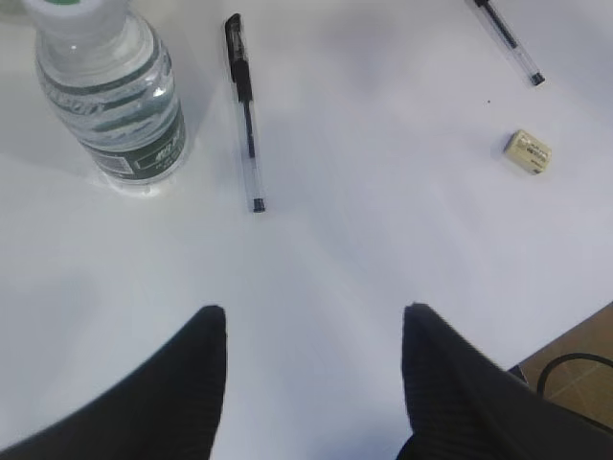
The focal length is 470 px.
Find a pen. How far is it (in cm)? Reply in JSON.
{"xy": [237, 57], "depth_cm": 34.7}
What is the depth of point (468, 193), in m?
0.369
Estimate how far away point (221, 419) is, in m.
0.301
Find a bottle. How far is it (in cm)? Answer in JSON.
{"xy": [102, 61], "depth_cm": 18.7}
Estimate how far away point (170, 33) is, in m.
0.348
